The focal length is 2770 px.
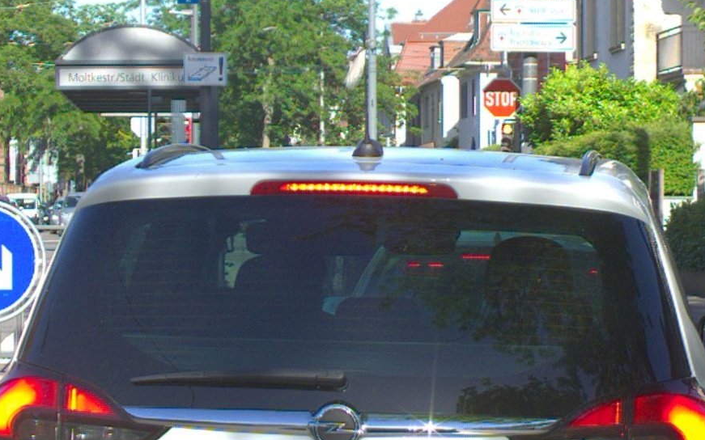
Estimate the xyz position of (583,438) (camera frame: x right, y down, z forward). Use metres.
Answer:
(0.49, 0.46, 5.89)

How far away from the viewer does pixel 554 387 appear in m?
5.86

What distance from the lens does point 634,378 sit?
591 centimetres

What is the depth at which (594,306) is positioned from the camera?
587cm

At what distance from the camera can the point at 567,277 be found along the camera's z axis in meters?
6.00

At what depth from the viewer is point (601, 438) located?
579 centimetres

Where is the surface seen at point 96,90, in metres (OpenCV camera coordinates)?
(-3.02, -1.52, 32.74)

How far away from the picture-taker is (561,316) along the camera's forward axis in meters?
5.80

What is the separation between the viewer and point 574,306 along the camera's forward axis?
587 cm

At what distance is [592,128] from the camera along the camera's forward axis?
5839cm

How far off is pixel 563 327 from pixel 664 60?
6165 centimetres

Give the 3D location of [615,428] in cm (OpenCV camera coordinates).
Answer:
(55, 43, 582)

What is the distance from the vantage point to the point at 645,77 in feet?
226
